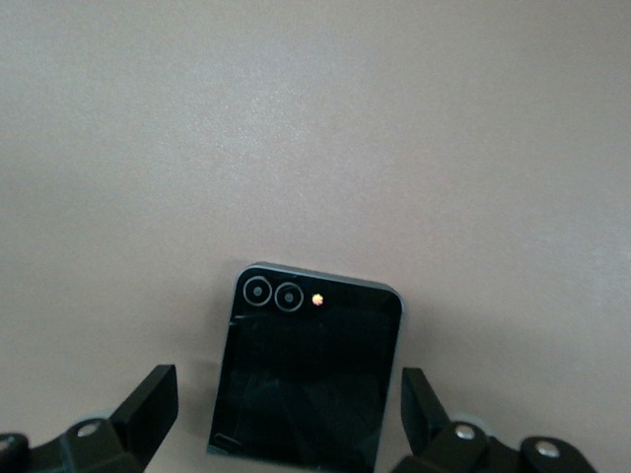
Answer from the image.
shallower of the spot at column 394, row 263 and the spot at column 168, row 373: The spot at column 168, row 373.
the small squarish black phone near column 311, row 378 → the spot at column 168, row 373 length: 2 inches.
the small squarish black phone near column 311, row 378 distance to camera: 6 inches.
